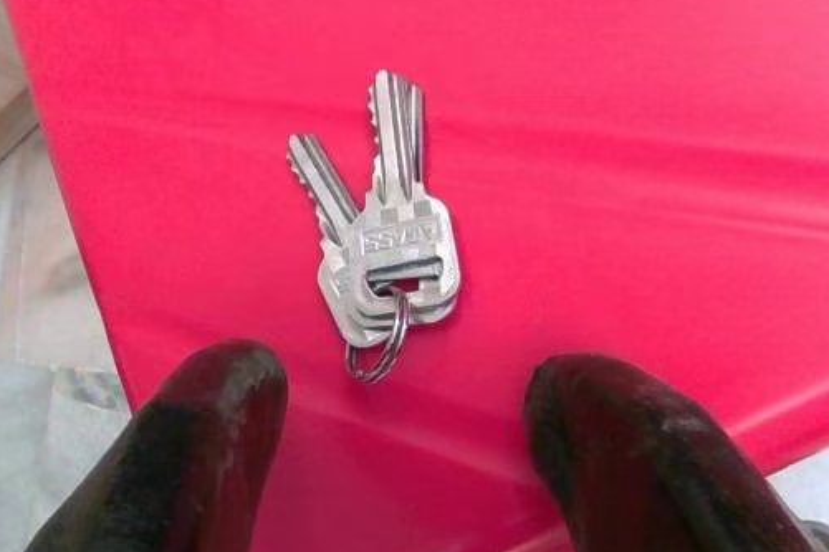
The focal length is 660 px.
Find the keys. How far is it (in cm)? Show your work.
Position in the image: (384, 250)
Edges: (321, 239), (447, 209)
Size in pixels = √((447 − 321)² + (239 − 209)²) = 130 px
Actual size ≈ 2.5 cm
Depth = focal length × actual size / size in pixels = 660 × 2.5 / 130 = 12.7 cm
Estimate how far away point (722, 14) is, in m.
0.11
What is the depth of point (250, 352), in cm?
9.3
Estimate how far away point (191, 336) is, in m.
0.14
